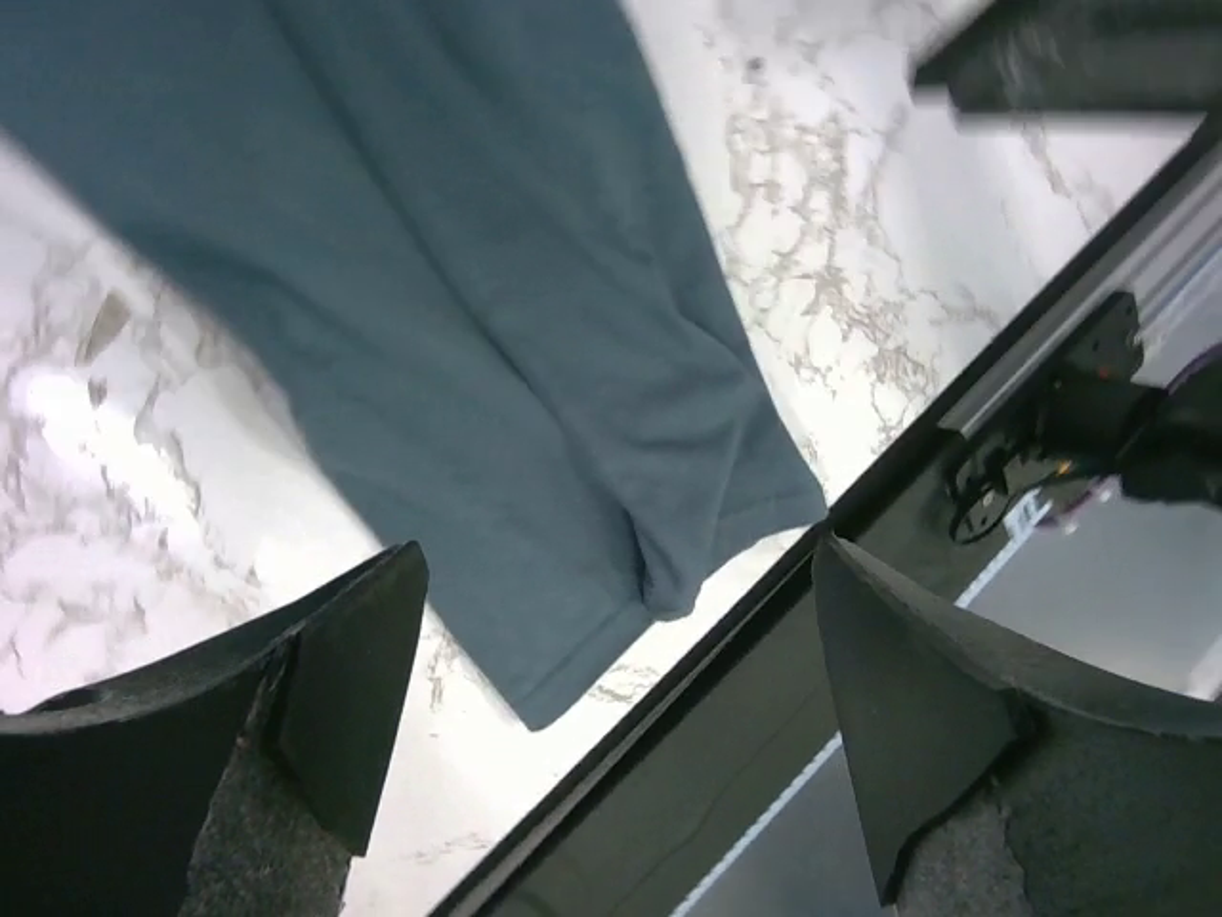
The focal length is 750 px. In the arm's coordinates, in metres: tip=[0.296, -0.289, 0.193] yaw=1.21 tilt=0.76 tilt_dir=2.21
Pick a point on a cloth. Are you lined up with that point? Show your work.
Cloth: at (426, 199)
Going straight down, the gripper lands at: (421, 409)
Gap right in the picture ≈ 0.006 m
Gap up in the picture ≈ 0.079 m
Picture right, in the arm's axes = (cos(yaw), sin(yaw)) = (cos(1.21), sin(1.21)) = (0.353, 0.936)
Picture up, in the arm's axes = (-sin(yaw), cos(yaw)) = (-0.936, 0.353)
Move = gap right * picture right + gap up * picture up = 0.006 * (0.353, 0.936) + 0.079 * (-0.936, 0.353) = (-0.072, 0.034) m
Goal = tip + move = (0.296, -0.289) + (-0.072, 0.034) = (0.224, -0.255) m
Distance to move = sqrt((-0.072)^2 + 0.034^2) = 0.080 m
Lined up (within 0.02 m)? 0.080 >= 0.02, so no
